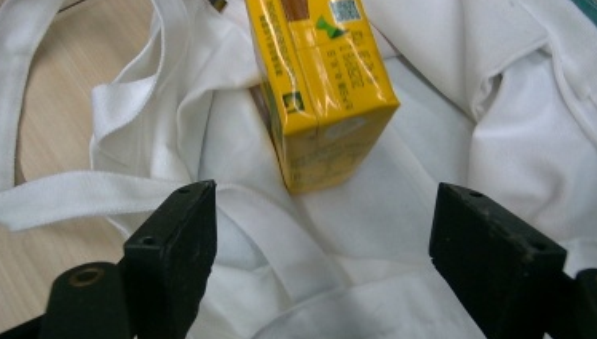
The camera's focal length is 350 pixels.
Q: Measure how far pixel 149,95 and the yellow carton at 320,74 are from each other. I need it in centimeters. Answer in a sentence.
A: A straight line from pixel 149,95 to the yellow carton at 320,74 would be 9.3 cm long.
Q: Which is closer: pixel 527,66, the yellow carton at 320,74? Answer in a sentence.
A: Of pixel 527,66 and the yellow carton at 320,74, nearest the camera position is the yellow carton at 320,74.
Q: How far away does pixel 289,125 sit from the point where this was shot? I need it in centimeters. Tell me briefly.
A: Pixel 289,125 appears at a camera distance of 11.2 cm.
